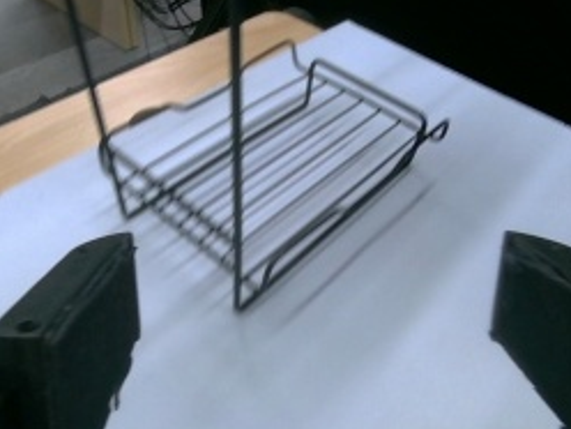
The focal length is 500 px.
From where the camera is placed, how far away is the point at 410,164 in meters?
0.41

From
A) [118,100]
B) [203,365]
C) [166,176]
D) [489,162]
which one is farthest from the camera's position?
[118,100]

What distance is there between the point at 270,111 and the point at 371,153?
95 millimetres

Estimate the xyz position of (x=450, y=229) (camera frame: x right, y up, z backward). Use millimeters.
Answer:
(116, -11, -360)

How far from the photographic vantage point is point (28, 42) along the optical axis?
1.62 meters

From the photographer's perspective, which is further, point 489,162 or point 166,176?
point 489,162

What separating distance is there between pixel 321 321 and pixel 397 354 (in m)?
0.05

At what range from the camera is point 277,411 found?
10.07 inches

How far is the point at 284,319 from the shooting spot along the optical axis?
29.5cm

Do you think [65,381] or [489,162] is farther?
[489,162]

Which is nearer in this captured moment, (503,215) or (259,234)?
(259,234)

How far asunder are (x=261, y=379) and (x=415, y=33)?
120.3 centimetres

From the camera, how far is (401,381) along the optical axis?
0.901 ft

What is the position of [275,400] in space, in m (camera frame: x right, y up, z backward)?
(-0.006, -0.098, -0.259)

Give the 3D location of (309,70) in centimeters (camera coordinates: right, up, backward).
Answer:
(2.1, 12.9, -45.5)

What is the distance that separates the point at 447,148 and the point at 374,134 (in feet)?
0.20

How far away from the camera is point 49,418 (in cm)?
6.3

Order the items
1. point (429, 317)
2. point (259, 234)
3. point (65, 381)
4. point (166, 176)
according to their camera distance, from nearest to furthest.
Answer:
1. point (65, 381)
2. point (429, 317)
3. point (259, 234)
4. point (166, 176)

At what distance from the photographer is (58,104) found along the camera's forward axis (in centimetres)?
44.5

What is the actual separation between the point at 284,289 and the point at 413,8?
1.13m

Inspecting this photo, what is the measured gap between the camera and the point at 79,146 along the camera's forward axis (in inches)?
16.06

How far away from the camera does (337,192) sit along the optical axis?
1.229 feet

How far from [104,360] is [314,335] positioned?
0.22 m
